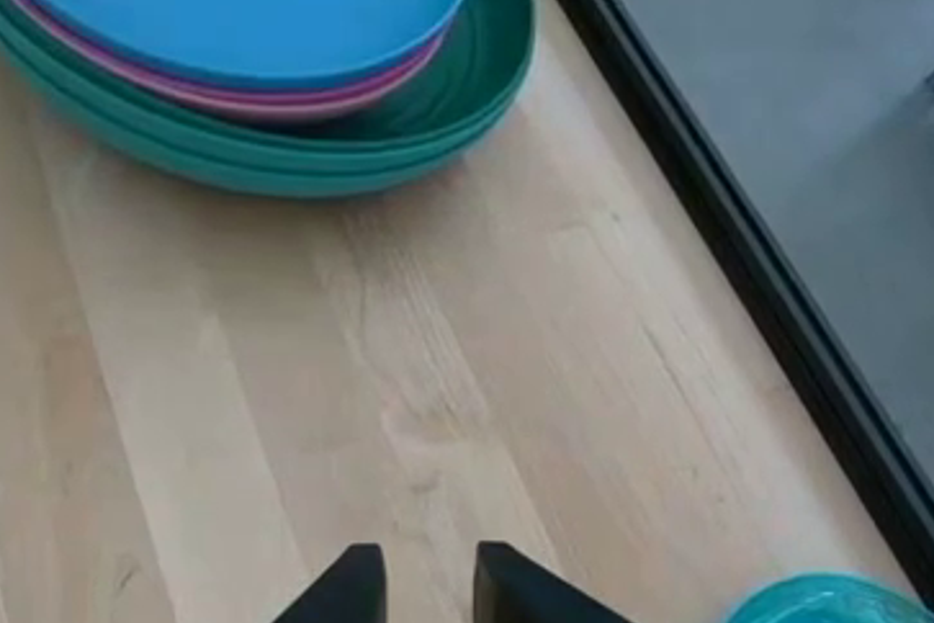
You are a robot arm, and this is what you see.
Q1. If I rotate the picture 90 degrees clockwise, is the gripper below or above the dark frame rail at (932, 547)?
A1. Above

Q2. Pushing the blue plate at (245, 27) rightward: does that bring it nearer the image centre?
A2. Yes

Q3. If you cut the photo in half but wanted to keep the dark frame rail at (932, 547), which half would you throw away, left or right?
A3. Left

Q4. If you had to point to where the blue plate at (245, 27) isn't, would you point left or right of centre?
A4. Right

